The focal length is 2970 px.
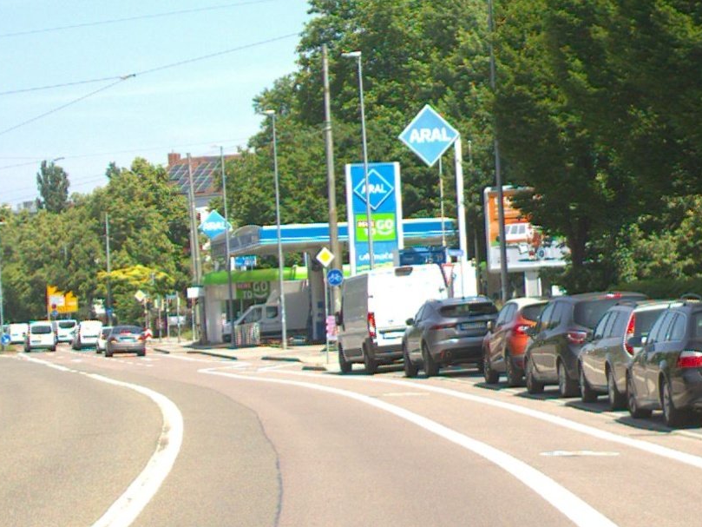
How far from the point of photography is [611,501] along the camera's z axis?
22113 mm

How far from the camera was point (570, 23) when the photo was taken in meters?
57.6

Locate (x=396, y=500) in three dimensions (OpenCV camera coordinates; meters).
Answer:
(0.34, 1.79, 22.64)

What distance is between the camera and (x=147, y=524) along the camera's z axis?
20.6m

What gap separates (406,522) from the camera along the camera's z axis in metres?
20.1

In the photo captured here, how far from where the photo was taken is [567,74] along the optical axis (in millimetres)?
65802

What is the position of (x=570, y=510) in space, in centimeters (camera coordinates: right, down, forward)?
(157, 176, 2124)

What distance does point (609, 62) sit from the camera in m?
57.1

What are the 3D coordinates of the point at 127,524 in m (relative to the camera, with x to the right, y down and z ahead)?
(-1.56, 1.80, 20.66)

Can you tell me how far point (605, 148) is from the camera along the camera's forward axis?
66.2 metres

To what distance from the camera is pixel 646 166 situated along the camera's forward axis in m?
66.6

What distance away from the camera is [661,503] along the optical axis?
21805 mm
